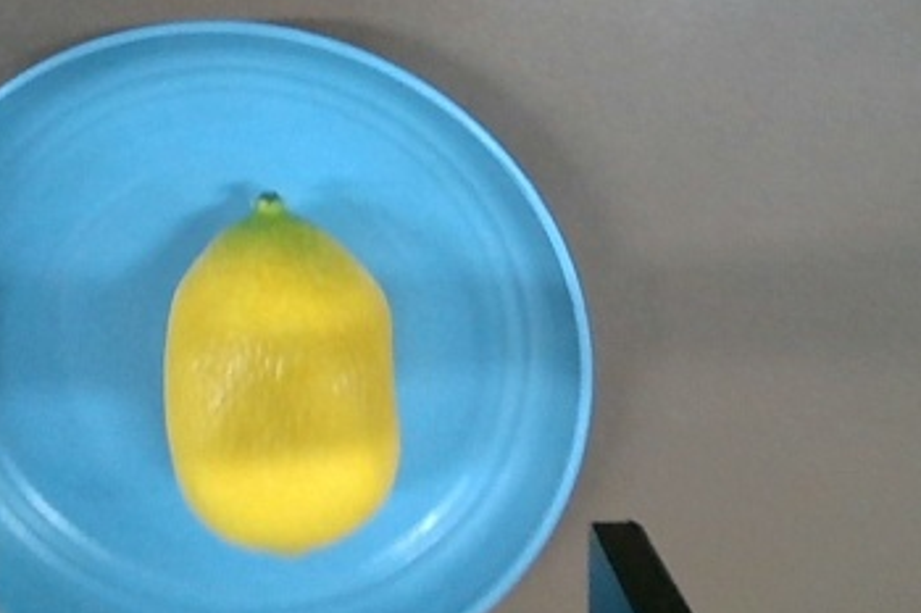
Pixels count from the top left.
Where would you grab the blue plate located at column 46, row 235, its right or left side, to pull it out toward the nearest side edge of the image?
left
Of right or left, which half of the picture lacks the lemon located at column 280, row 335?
right
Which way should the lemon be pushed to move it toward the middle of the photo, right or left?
right
